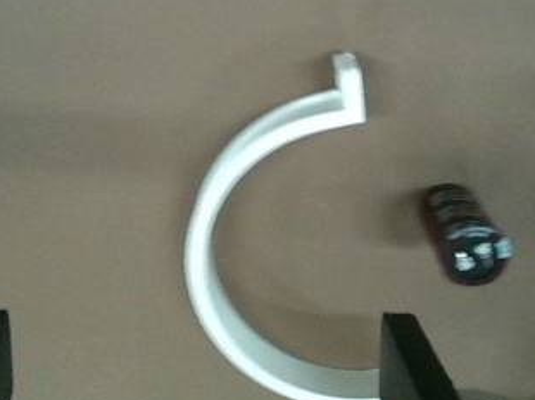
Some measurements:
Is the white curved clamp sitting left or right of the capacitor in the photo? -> Left.
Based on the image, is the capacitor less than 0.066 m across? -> Yes.
